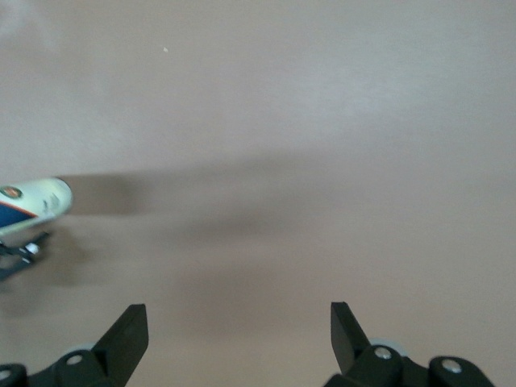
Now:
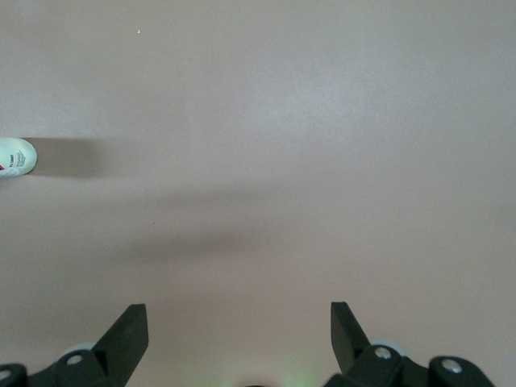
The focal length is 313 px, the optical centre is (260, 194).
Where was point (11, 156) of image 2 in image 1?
[44, 200]
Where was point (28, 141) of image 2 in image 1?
[61, 179]
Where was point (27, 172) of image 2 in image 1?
[63, 212]
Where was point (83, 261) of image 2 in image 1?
[127, 300]
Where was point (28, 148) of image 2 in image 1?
[62, 188]
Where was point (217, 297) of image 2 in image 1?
[271, 337]
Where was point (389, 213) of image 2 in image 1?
[475, 240]
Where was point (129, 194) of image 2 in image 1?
[169, 230]
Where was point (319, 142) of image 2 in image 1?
[385, 160]
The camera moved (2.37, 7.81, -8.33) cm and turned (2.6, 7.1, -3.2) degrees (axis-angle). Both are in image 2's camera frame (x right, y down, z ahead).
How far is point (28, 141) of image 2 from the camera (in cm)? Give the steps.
Match in image 1: (61, 179)
Lens distortion: small
Without the rotation = (61, 179) rotated by (-2.6, -7.1, 3.2) degrees = (3, 179)
Shift in y = 179 − 141 = 38 px
Pixels from centre = 179 − 194 = -15 px
Depth = (focal length × move down − pixels from centre × move ahead) ÷ shift = (313 × 7.81 − (-15) × (-8.33)) ÷ 38 = (2444.53 − 124.95) ÷ 38 = 2319.58 ÷ 38 = 61.0 cm
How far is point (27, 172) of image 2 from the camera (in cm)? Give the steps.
Match in image 1: (63, 212)
Lens distortion: small
Without the rotation = (63, 212) rotated by (-2.6, -7.1, 3.2) degrees = (2, 215)
Shift in y = 215 − 172 = 43 px
Pixels from centre = 215 − 194 = 21 px
Depth = (focal length × move down − pixels from centre × move ahead) ÷ shift = (313 × 7.81 − 21 × (-8.33)) ÷ 43 = (2444.53 − (-174.93)) ÷ 43 = 2619.46 ÷ 43 = 60.9 cm
